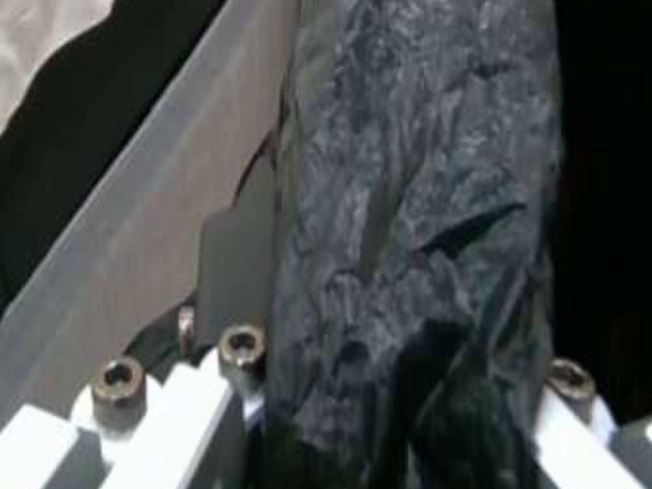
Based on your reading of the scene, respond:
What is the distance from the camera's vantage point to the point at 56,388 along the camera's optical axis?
0.43 metres

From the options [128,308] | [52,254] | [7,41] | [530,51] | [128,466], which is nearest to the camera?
[128,466]

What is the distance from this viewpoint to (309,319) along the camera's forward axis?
0.08 meters

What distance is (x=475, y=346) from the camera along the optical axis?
81 millimetres

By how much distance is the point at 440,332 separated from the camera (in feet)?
0.27

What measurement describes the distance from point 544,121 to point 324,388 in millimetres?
43

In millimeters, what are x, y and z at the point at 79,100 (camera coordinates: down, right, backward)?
(-86, -197, -474)

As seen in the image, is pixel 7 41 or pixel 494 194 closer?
pixel 494 194

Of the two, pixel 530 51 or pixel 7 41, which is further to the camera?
pixel 7 41

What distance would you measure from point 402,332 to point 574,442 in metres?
0.02

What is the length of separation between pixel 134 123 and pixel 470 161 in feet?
1.73

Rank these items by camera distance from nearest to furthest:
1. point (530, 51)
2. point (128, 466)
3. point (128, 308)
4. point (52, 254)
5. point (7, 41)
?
point (128, 466)
point (530, 51)
point (7, 41)
point (52, 254)
point (128, 308)

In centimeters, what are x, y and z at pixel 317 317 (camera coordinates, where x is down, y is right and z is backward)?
(0.7, -0.2, -8.4)

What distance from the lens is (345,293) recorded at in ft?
0.28

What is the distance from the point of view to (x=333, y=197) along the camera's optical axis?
8.9 centimetres

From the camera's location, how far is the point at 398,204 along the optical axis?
0.288 ft

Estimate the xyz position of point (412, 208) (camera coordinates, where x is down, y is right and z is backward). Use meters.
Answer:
(-0.004, 0.011, -0.087)

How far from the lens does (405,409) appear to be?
0.08 metres

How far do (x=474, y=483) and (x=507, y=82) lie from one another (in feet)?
0.14

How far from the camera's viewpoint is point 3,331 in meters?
0.41

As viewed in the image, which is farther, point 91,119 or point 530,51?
point 91,119

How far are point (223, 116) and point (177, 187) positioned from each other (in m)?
0.12
